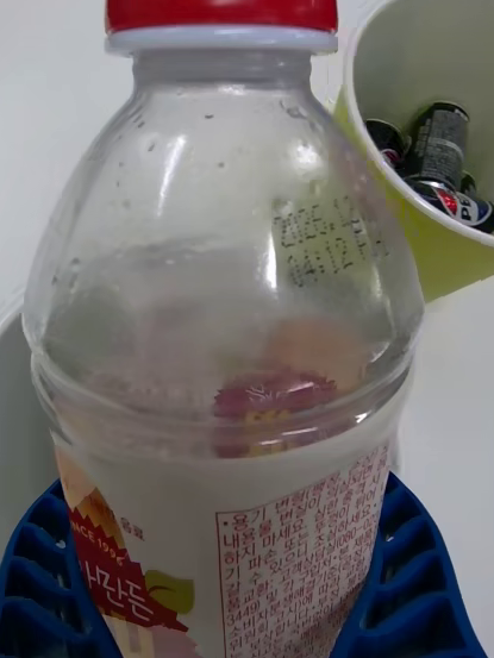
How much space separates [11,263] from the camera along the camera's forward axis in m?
0.41

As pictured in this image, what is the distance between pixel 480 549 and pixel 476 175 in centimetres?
34.5

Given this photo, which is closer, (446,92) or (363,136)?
(363,136)

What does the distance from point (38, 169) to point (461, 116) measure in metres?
0.39

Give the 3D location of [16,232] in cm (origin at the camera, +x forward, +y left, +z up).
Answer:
(42.3, 21.5, 9.0)

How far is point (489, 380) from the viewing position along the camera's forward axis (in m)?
0.49

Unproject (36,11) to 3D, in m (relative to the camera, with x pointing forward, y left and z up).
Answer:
(0.499, 0.235, 0.354)

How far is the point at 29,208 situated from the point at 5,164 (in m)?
0.06

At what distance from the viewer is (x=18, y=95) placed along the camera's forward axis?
46.6 cm

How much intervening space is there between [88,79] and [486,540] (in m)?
0.61

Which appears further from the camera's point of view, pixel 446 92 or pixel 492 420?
pixel 492 420

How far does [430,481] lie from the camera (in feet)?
1.49

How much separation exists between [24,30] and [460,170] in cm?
47.4

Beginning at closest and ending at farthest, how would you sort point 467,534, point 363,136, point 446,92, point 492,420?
point 363,136
point 446,92
point 467,534
point 492,420

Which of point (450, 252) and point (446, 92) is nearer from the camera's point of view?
point (450, 252)

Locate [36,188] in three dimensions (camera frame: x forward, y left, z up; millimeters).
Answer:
(440, 204, 136)

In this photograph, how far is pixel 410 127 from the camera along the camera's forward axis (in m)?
0.42

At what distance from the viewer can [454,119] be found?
0.40 metres

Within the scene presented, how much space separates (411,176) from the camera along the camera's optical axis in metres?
0.36

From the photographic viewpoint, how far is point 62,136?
0.46 metres

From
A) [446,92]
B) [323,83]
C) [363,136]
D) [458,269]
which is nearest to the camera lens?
[363,136]

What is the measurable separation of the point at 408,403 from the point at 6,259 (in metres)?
0.41

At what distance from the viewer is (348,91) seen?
11.05 inches
